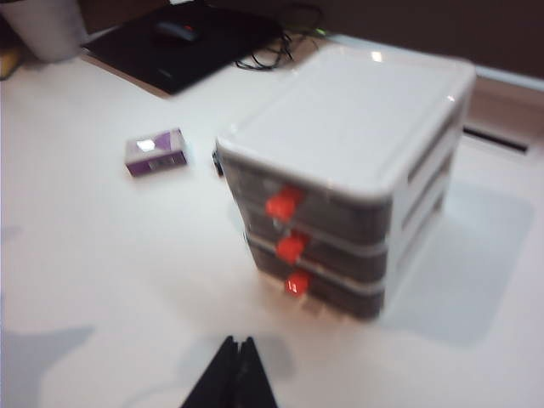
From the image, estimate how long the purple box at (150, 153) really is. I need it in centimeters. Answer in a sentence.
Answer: The real-world length of the purple box at (150, 153) comes to approximately 7.7 cm.
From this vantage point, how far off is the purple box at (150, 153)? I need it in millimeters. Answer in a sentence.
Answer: From where the picture was taken, the purple box at (150, 153) is about 497 mm away.
